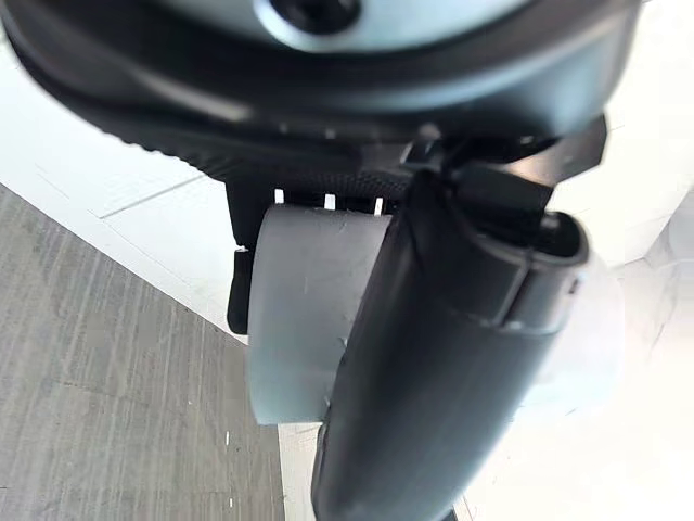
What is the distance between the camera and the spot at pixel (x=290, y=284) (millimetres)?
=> approx. 88 mm
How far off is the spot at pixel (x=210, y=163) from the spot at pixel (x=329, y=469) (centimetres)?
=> approx. 7.2 cm
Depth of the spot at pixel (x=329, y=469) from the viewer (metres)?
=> approx. 0.078 m
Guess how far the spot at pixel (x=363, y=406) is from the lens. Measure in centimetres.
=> approx. 6.6 cm
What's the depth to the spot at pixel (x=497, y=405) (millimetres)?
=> approx. 60 mm
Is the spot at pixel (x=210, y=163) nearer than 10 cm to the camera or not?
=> yes
